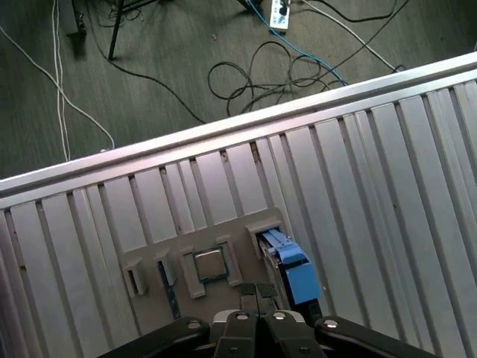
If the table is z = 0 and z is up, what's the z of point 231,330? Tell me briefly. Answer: Its height is 0.277 m.
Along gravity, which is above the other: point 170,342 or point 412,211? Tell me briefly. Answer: Point 170,342 is higher.
